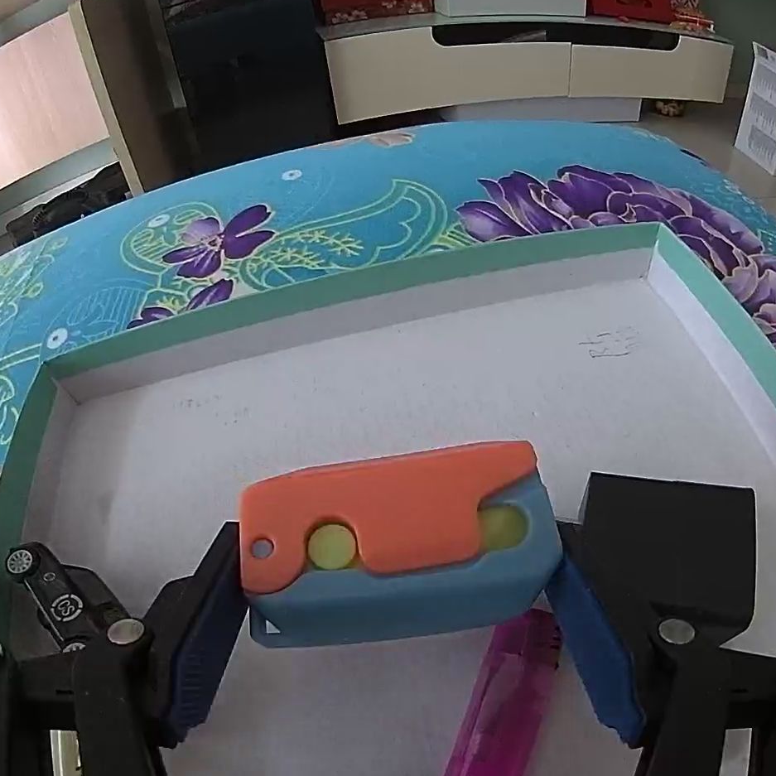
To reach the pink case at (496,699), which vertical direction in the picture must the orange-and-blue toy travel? Down
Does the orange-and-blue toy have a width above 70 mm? Nope
